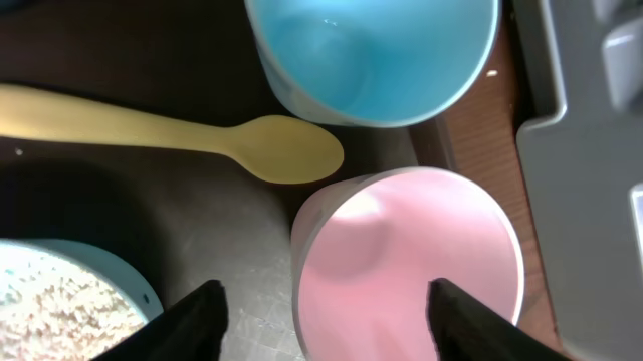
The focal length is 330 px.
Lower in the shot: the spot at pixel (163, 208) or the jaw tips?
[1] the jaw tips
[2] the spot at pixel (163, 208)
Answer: [1] the jaw tips
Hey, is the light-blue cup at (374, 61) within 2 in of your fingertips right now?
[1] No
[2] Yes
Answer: [1] No
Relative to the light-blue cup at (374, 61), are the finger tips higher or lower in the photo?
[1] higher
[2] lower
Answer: [2] lower
